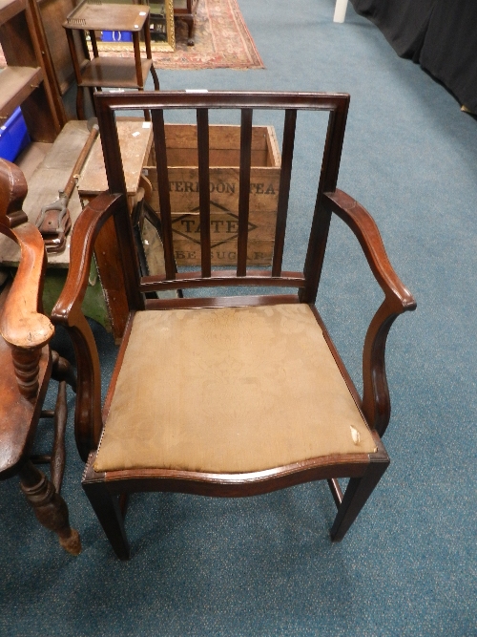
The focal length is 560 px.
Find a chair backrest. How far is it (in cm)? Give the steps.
Location: (244, 187)
Opposite edges: (107, 176), (332, 191)
Size in the image = sqrt((332 - 107)**2 + (191 - 176)**2) = 225 px
Physical size ~ 46.2 cm
Distance = focal length * physical size / size in the image = 560 * 46.2 / 225 = 115.0 cm
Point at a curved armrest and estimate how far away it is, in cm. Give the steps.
Location: (78, 321)
Opposite edges: (82, 456), (90, 202)
Size in the image = sqrt((90 - 82)**2 + (456 - 202)**2) = 254 px
Physical size ~ 45.0 cm
Distance = focal length * physical size / size in the image = 560 * 45.0 / 254 = 99.2 cm
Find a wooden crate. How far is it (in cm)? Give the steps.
Location: (220, 193)
Opposite edges: (210, 126), (233, 265)
Size in the image = sqrt((233 - 210)**2 + (265 - 126)**2) = 141 px
Physical size ~ 48.3 cm
Distance = focal length * physical size / size in the image = 560 * 48.3 / 141 = 191.8 cm
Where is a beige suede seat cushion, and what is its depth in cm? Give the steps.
Location: (228, 393)
Opposite edges: (114, 397), (346, 390)
Size in the image = sqrt((346 - 114)**2 + (397 - 390)**2) = 232 px
Physical size ~ 45.2 cm
Distance = focal length * physical size / size in the image = 560 * 45.2 / 232 = 109.1 cm
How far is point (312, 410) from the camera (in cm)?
107.8
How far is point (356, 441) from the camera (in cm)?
104.5
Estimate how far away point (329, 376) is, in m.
1.140
